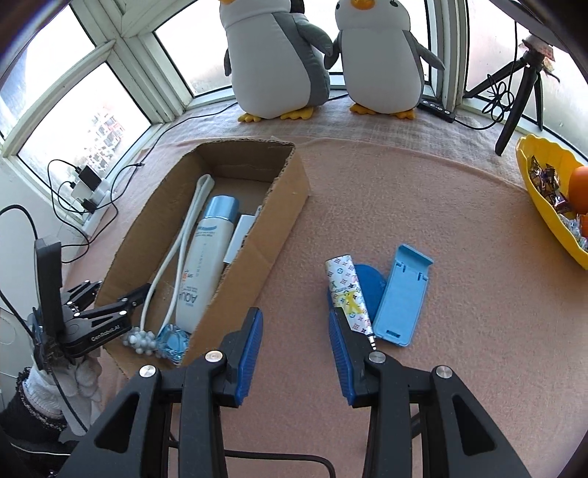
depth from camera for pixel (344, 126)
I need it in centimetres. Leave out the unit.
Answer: 29.2
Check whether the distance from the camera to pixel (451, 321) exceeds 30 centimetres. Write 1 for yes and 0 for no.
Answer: 0
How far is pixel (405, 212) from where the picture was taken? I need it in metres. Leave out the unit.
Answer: 0.205
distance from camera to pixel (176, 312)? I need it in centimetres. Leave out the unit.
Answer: 19.7
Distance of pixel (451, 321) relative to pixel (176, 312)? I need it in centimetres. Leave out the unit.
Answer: 25.1
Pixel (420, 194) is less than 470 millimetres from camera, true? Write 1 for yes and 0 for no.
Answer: 1
